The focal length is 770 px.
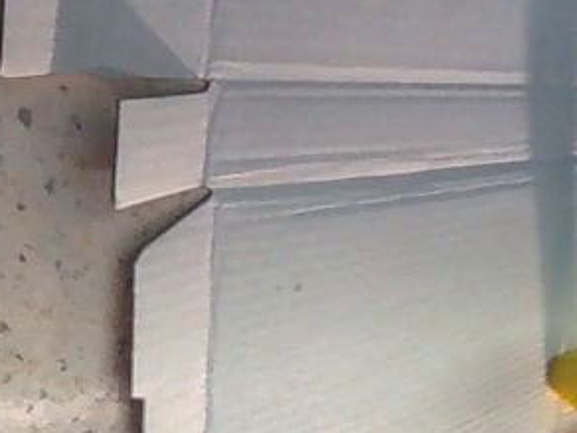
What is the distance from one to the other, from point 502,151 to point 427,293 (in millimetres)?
59

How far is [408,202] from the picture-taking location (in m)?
0.245

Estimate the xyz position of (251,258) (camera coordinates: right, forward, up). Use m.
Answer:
(-0.010, 0.207, -0.011)

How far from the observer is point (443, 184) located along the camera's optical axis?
0.255 meters

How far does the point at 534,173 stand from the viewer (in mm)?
291

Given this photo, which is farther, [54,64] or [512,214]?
[512,214]

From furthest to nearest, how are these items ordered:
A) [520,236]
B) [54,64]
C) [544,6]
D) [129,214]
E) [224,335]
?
[520,236] → [544,6] → [224,335] → [129,214] → [54,64]

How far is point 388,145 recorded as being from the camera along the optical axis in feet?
0.764

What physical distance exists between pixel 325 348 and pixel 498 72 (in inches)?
4.41

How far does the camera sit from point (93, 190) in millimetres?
172

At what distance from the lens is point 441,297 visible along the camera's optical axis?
268 mm

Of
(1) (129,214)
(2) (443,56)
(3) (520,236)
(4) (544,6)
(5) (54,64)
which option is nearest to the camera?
(5) (54,64)

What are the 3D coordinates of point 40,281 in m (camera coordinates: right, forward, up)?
(-0.054, 0.169, -0.014)

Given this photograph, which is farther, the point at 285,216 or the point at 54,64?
the point at 285,216

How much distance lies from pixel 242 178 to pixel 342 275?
51mm

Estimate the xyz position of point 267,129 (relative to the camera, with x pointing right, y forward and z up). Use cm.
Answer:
(-0.5, 20.1, 2.3)

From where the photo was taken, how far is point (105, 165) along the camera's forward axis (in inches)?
6.79

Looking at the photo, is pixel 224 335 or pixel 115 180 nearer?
pixel 115 180

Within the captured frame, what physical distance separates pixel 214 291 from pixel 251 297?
13 millimetres

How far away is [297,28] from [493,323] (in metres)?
0.149

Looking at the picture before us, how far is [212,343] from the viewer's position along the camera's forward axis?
0.205 meters

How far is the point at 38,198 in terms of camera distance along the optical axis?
164mm

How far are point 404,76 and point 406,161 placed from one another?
0.027m
